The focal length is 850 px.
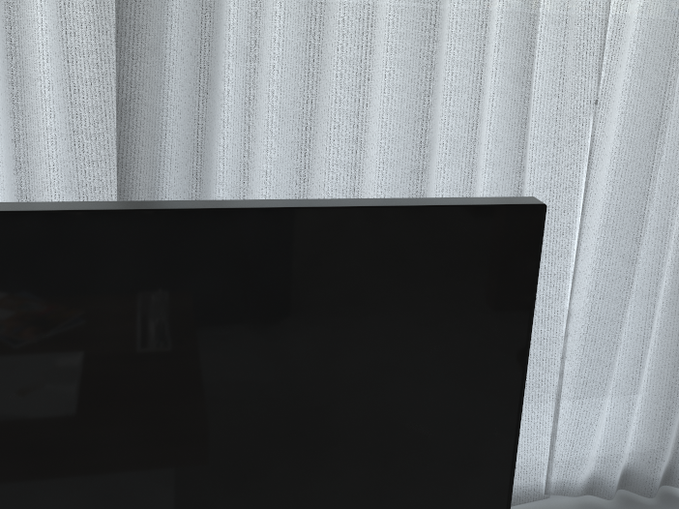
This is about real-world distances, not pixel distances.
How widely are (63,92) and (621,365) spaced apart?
5.17 feet

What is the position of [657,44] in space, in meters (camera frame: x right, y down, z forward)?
(0.76, -0.50, 1.99)

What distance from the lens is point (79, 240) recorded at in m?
0.51

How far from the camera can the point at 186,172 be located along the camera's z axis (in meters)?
1.82

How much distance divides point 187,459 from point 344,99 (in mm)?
1405

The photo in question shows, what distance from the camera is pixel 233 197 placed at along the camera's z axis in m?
1.90

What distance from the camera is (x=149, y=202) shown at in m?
0.52

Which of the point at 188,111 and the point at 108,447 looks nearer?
the point at 108,447

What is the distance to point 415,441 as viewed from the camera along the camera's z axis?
1.99ft

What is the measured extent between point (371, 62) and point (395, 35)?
0.32ft

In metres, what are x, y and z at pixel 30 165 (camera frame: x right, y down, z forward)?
(-0.63, -0.18, 1.78)

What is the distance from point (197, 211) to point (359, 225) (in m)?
0.10

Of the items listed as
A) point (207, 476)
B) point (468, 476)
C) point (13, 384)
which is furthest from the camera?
point (468, 476)

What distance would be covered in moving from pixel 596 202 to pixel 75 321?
179cm

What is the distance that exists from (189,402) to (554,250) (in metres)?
1.69

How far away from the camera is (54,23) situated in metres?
1.72

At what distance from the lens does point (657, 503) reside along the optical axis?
2.45 meters

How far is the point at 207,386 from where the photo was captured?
56cm

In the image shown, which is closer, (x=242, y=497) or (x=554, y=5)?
(x=242, y=497)

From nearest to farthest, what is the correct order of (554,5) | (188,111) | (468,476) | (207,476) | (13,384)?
(13,384) < (207,476) < (468,476) < (188,111) < (554,5)

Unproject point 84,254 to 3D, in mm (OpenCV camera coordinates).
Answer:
(-148, -1, 509)

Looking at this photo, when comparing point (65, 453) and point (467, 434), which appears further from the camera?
point (467, 434)

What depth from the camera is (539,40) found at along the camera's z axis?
6.42 ft
